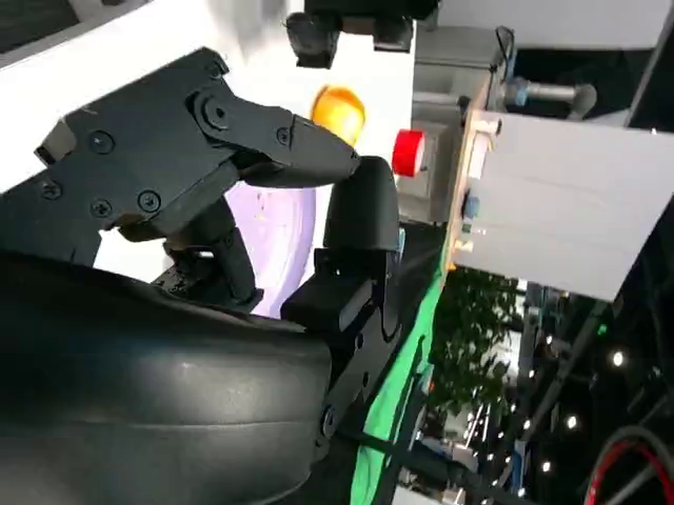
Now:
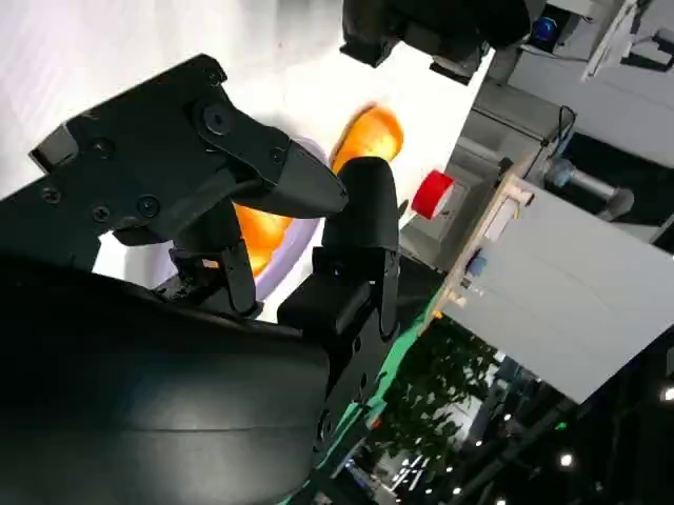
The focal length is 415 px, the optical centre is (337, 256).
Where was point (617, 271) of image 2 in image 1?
[604, 165]
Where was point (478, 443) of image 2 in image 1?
[531, 373]
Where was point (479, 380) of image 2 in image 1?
[511, 314]
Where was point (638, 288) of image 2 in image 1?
[629, 174]
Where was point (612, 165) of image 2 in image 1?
[564, 67]
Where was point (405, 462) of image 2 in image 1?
[470, 416]
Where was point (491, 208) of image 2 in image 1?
[465, 149]
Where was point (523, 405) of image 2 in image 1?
[560, 323]
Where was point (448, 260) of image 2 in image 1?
[442, 211]
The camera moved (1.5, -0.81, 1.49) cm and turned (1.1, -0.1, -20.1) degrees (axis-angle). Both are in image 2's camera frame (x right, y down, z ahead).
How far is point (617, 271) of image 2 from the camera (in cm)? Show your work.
Match in image 1: (604, 165)
Lens distortion: small
With the camera's turn undone = (604, 165) rotated by (-1.1, 0.1, 20.1) degrees = (618, 270)
Disparity in x = 618 - 617 = 1 px, too small to triangulate
Depth: about 192.2 cm
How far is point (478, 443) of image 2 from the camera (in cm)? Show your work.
Match in image 1: (531, 373)
Lens distortion: small
With the camera's turn undone = (531, 373) rotated by (-1.1, 0.1, 20.1) degrees = (479, 442)
Disparity in x = 479 - 478 = 1 px, too small to triangulate
Depth: about 405.7 cm
